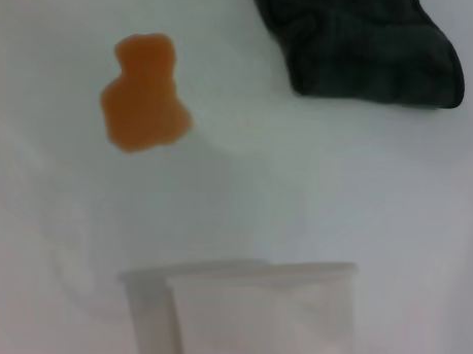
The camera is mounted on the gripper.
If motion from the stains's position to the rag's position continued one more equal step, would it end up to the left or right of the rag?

Right

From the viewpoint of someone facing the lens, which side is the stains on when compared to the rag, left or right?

Right

